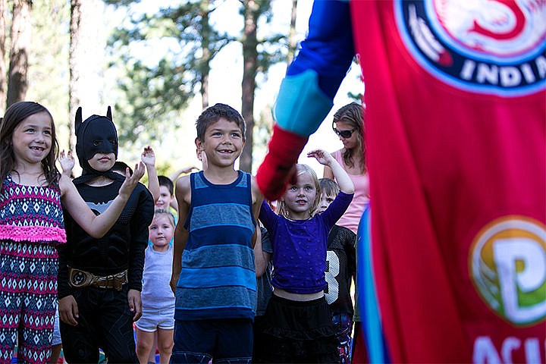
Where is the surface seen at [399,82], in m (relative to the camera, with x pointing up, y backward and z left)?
(0.20, -1.52, -0.26)

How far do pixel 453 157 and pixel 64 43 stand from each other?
111 feet

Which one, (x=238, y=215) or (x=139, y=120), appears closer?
(x=238, y=215)

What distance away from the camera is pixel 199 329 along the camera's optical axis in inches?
161

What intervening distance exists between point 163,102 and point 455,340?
23.2 meters

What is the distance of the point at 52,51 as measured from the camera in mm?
35062

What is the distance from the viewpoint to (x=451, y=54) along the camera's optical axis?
4.97ft

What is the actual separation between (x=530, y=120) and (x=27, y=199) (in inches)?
129

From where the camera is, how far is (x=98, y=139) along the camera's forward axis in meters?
4.88

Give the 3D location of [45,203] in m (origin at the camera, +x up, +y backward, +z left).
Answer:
(-0.12, -4.19, 1.29)

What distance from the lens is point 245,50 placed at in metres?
19.8

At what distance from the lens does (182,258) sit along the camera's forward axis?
4301 millimetres

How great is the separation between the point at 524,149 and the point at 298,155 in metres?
0.61

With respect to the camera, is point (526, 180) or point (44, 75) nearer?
point (526, 180)

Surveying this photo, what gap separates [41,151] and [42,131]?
0.14 m

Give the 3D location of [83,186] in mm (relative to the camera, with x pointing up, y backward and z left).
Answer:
(-27, -4871, 1244)

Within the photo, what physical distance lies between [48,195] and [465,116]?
3.21 m

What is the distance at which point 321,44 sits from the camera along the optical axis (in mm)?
1798

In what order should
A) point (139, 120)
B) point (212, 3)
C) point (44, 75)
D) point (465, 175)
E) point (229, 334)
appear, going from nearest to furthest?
point (465, 175) → point (229, 334) → point (212, 3) → point (139, 120) → point (44, 75)

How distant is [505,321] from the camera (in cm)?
143

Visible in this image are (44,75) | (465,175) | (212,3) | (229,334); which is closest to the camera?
(465,175)

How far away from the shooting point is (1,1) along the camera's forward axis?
11.9 metres

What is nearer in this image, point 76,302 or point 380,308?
point 380,308
